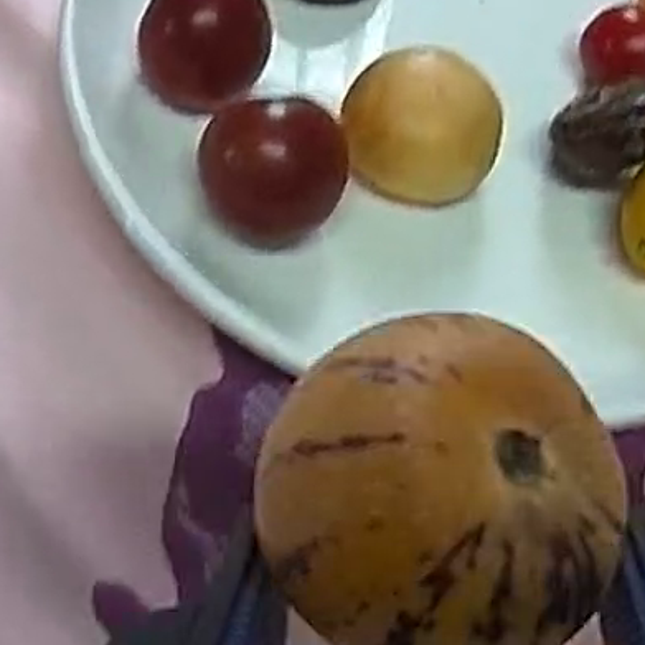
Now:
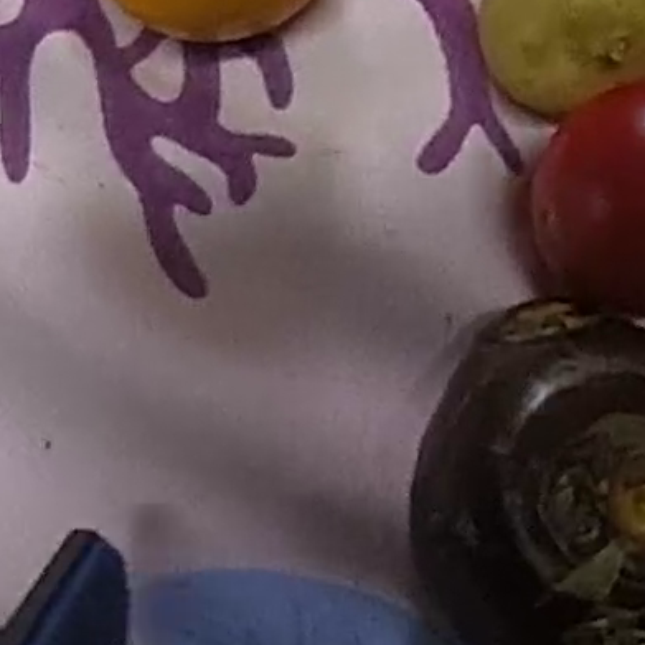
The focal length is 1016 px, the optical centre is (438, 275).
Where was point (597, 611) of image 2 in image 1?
out of view
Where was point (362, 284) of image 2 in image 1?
out of view
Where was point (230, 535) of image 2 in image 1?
out of view
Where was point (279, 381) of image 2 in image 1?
out of view
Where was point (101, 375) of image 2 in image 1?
out of view
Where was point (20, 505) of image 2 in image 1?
out of view
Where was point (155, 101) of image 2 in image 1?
out of view
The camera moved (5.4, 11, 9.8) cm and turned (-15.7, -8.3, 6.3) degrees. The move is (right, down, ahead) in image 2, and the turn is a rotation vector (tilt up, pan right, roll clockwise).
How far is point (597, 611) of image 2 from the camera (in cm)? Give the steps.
Same point in image 1: out of view, so can't triangulate
Estimated depth ~ 10.9 cm
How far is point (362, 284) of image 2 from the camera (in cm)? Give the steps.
Same point in image 1: out of view, so can't triangulate
Estimated depth ~ 14.0 cm
